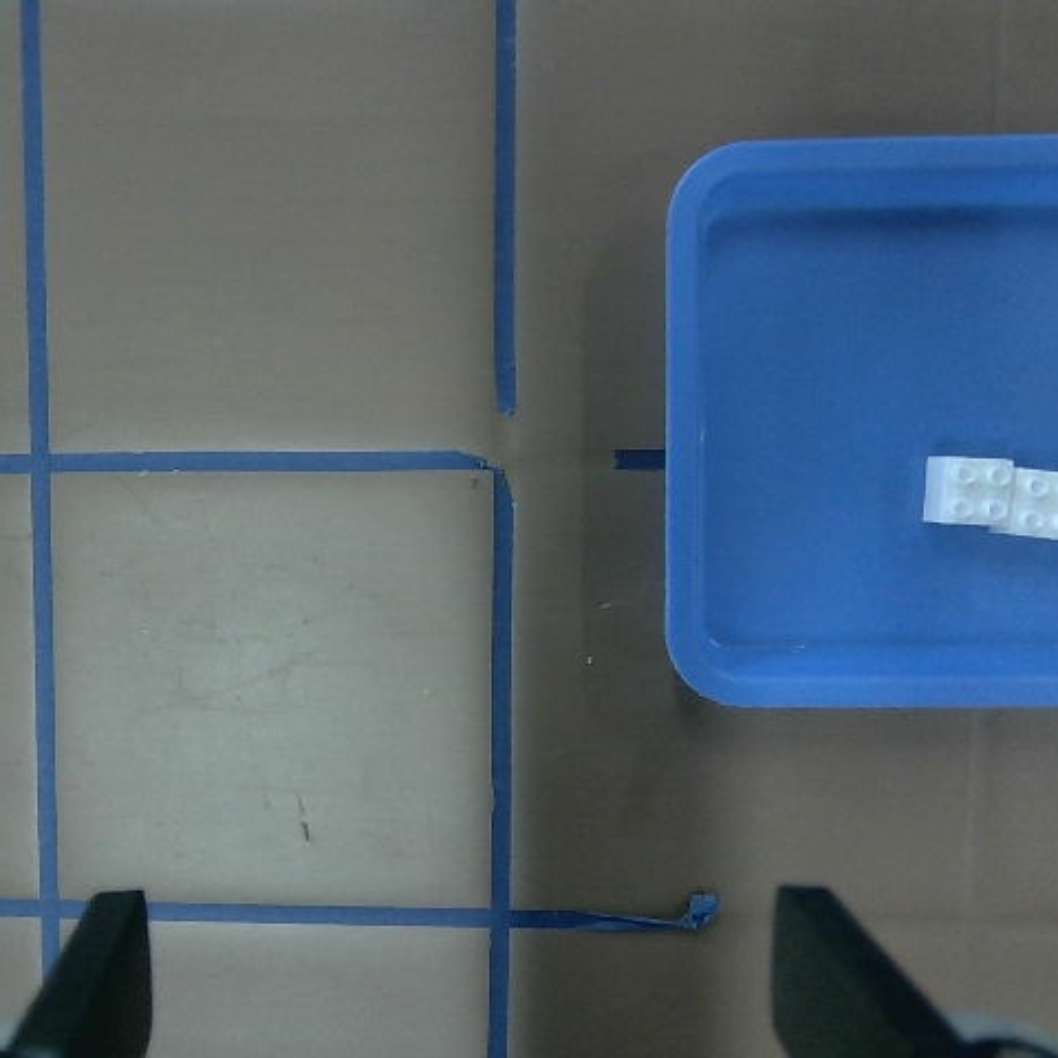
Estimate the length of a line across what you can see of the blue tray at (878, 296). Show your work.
Real size ≈ 26.4 cm
Opposite edges: (876, 142), (876, 704)
Size in pixels = 704 − 142 = 562 px
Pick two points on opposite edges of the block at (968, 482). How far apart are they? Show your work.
Real size ≈ 3.1 cm
Opposite edges: (967, 524), (970, 460)
Size in pixels = √((970 − 967)² + (524 − 460)²) = 64 px
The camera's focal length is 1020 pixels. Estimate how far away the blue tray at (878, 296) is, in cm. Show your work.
Distance from the camera = focal length × real size / size in pixels = 1020 × 26.4 / 562 = 47.9 cm
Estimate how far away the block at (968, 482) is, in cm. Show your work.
Distance from the camera = focal length × real size / size in pixels = 1020 × 3.1 / 64 = 49.4 cm
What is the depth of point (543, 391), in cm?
52.0
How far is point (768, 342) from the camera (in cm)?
51.0
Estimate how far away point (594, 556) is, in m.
0.524
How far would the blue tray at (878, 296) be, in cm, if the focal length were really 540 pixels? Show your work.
Distance from the camera = focal length × real size / size in pixels = 540 × 26.4 / 562 = 25.4 cm
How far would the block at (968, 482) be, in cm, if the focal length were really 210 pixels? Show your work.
Distance from the camera = focal length × real size / size in pixels = 210 × 3.1 / 64 = 10.2 cm
